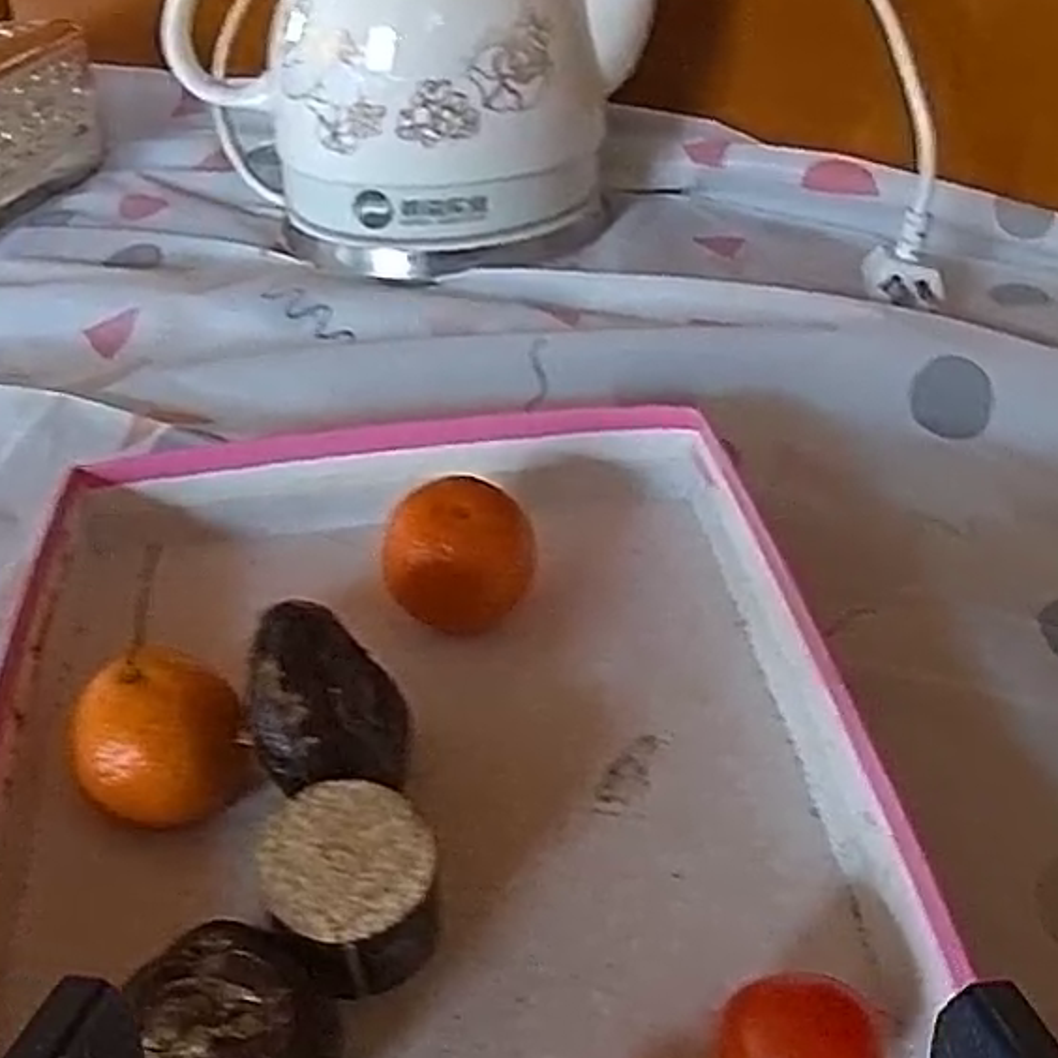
By true physical size, the smaller of the orange fruit at (x=453, y=537) and the red tomato at (x=798, y=1036) is the red tomato.
With the red tomato at (x=798, y=1036) as the reference, the orange fruit at (x=453, y=537) lies to the left in the picture.
In the image, the red tomato at (x=798, y=1036) is, relative to the white teapot, on the right.
Distance to the camera of the white teapot, compared with the orange fruit at (x=453, y=537): farther.
Relative to the red tomato at (x=798, y=1036), the white teapot in camera depth is farther.
Vertical direction of the red tomato at (x=798, y=1036) from the orange fruit at (x=453, y=537) in the frame: down
In this shot, the vertical image direction of the orange fruit at (x=453, y=537) with respect to the white teapot is down.
